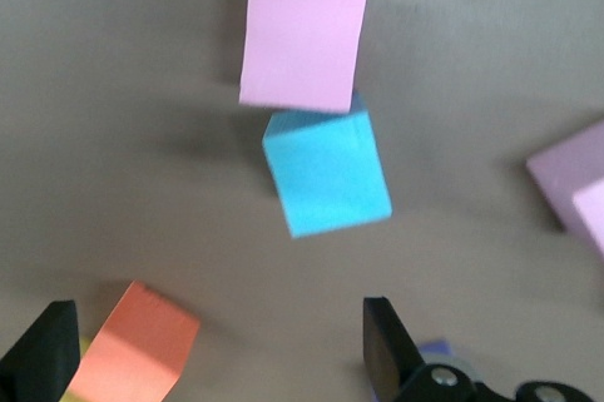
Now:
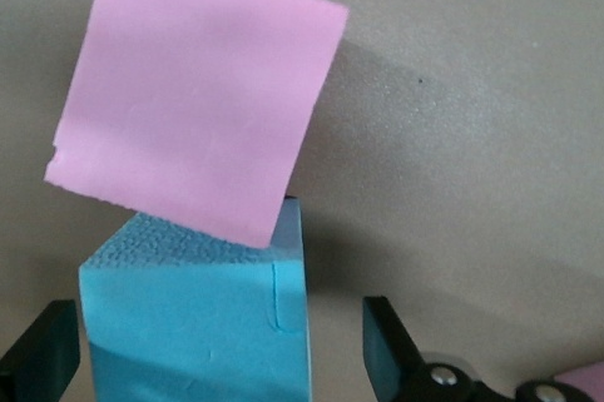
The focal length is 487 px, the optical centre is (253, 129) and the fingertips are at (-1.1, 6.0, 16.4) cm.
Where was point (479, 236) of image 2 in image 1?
[466, 90]
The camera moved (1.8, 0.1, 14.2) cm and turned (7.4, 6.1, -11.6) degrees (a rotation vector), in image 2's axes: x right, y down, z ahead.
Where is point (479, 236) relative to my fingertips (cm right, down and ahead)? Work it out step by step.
Same point in image 1: (466, 90)
Lens distortion: small
With the camera's turn undone = (466, 90) rotated by (-7.4, -6.1, 11.6) degrees = (405, 190)
Shift in x = 405 − 479 = -74 px
Pixels from centre = 405 − 253 = 152 px
Depth = (focal length × move right − pixels from centre × move ahead) / shift = (487 × 1.8 − 152 × 14.2) / (-74) = (876.6 − 2158.4) / (-74) = -1281.8 / (-74) = 17.3 cm
Right of the camera = (x − centre x) × depth / focal length = (479 − 253) × 17.3 / 487 = 8.0 cm
Down from the camera = (y − centre y) × depth / focal length = (236 − 129) × 17.3 / 487 = 3.8 cm
Offset = (right, down, depth) − fingertips = (8.0, 3.8, 17.3) − (-1.1, 6.0, 16.4) = (9.1, -2.2, 0.9) cm
Between the fingers? no
